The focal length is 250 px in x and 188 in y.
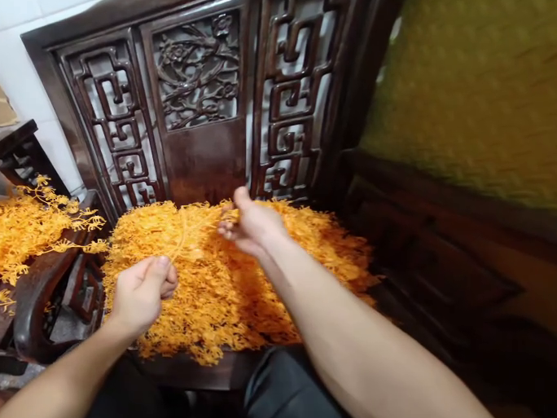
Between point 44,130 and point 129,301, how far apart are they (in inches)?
24.16

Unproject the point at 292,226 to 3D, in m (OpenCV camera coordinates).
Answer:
(0.027, 0.045, 0.589)

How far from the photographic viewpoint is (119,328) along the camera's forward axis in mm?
213

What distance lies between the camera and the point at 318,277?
35.1 cm

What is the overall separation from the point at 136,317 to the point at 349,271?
0.426m

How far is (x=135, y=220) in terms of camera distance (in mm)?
511

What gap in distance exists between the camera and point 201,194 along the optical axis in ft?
2.169

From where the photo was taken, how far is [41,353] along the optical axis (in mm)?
208

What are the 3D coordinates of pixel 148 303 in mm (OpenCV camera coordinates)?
(-108, 122, 227)

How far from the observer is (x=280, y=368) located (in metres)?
0.326

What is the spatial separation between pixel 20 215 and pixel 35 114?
13.49 inches

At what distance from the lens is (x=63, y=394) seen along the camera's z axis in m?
0.168

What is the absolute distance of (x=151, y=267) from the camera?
25.2 centimetres

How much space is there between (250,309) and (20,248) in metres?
0.444

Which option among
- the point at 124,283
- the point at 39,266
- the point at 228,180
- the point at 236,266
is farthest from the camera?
the point at 228,180

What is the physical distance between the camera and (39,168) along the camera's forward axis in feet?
1.435

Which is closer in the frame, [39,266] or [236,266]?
[39,266]

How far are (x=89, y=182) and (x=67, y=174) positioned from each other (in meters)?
0.129

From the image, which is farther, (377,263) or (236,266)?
(377,263)

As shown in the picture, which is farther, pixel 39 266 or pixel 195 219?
pixel 195 219

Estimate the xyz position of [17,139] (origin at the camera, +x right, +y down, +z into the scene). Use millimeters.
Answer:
(-416, -189, 336)

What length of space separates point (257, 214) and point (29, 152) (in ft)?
1.553

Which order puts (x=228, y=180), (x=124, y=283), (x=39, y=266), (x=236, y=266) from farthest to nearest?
(x=228, y=180) > (x=236, y=266) > (x=39, y=266) > (x=124, y=283)
